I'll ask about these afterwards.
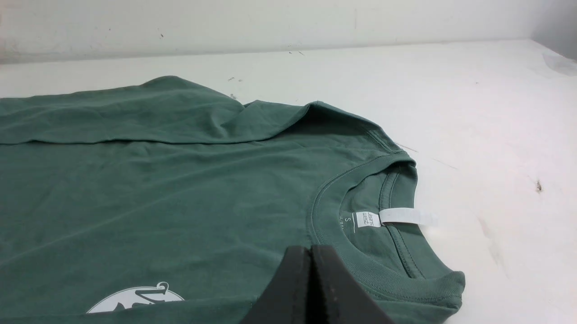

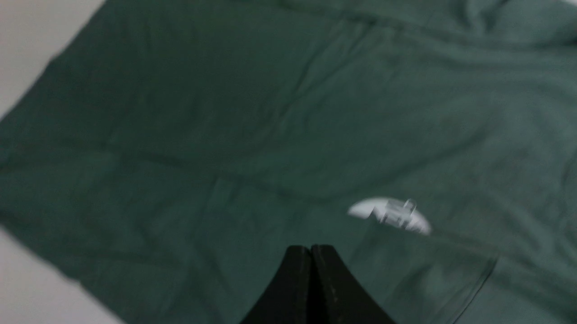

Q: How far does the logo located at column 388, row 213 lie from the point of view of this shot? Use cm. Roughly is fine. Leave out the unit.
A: 35
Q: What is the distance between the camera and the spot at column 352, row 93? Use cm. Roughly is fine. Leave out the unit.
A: 39
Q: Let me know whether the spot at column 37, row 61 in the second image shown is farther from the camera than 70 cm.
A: No
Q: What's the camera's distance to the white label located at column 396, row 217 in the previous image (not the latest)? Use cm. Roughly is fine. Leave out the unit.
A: 35
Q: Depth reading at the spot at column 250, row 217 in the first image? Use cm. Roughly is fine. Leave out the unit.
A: 36
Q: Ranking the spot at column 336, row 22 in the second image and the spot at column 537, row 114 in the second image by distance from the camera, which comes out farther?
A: spot at column 336, row 22 in the second image
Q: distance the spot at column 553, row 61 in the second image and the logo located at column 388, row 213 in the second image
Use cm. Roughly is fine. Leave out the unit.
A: 20
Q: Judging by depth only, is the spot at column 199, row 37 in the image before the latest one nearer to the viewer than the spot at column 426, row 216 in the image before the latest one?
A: No
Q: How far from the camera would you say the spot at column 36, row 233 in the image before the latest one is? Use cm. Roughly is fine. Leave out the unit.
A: 35
